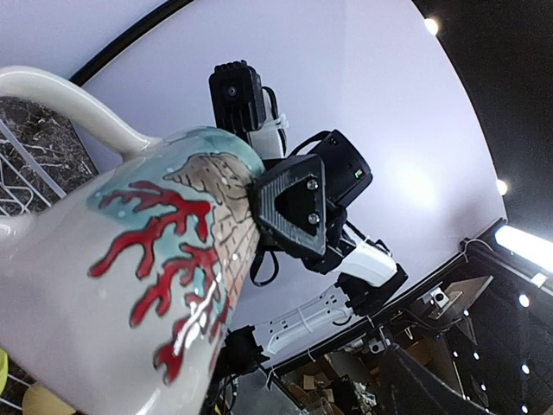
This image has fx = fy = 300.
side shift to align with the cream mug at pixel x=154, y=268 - left 34mm
